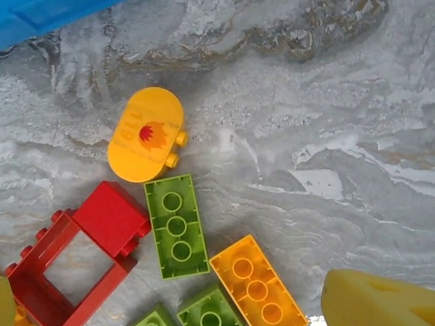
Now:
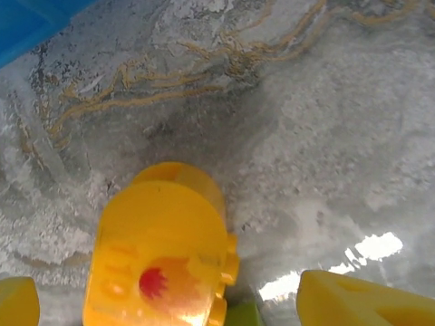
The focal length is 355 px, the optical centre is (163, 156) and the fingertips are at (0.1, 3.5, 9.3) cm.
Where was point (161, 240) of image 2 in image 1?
[153, 113]
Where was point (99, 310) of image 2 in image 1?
[117, 144]
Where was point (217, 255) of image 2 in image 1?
[177, 124]
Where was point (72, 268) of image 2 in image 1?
[98, 148]
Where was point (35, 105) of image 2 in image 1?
[102, 61]
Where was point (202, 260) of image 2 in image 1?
[170, 125]
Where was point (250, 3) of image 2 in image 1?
[214, 34]
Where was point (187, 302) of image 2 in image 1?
[159, 145]
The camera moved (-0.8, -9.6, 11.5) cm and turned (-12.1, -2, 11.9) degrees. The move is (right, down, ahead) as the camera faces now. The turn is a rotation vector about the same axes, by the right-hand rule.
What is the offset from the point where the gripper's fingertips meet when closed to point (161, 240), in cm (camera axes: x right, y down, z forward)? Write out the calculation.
Match in image 1: (153, 113)
Lens distortion: small
Corrected for the turn = (153, 113) rotated by (12.1, 2, -11.9) degrees = (148, 36)
Shift in y = 36 - 240 = -204 px
Pixels from centre = 36 - 156 = -120 px
Depth = (focal length × move down - pixels from centre × move ahead) / shift = (355 × (-9.6) - (-120) × 11.5) / (-204) = (-3408 - (-1380)) / (-204) = -2028 / (-204) = 9.9 cm
Right of the camera = (x - centre x) × depth / focal length = (161 - 163) × 9.9 / 355 = -0.1 cm
Down from the camera = (y - centre y) × depth / focal length = (240 - 156) × 9.9 / 355 = 2.3 cm
From the fingertips = (right, down, depth) - fingertips = (-0.1, 2.3, 9.9) - (0.1, 3.5, 9.3) = (-0.2, -1.2, 0.6) cm
Between the fingers? maybe
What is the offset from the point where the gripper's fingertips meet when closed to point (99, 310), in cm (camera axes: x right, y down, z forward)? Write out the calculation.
Match in image 1: (117, 144)
Lens distortion: small
Corrected for the turn = (117, 144) rotated by (12.1, 2, -11.9) degrees = (119, 77)
Shift in y = 77 - 310 = -233 px
Pixels from centre = 77 - 156 = -79 px
Depth = (focal length × move down - pixels from centre × move ahead) / shift = (355 × (-9.6) - (-79) × 11.5) / (-233) = (-3408 - (-908.5)) / (-233) = -2499.5 / (-233) = 10.7 cm
Right of the camera = (x - centre x) × depth / focal length = (99 - 163) × 10.7 / 355 = -1.9 cm
Down from the camera = (y - centre y) × depth / focal length = (310 - 156) × 10.7 / 355 = 4.6 cm
From the fingertips = (right, down, depth) - fingertips = (-1.9, 4.6, 10.7) - (0.1, 3.5, 9.3) = (-2.0, 1.1, 1.4) cm
Between the fingers? maybe
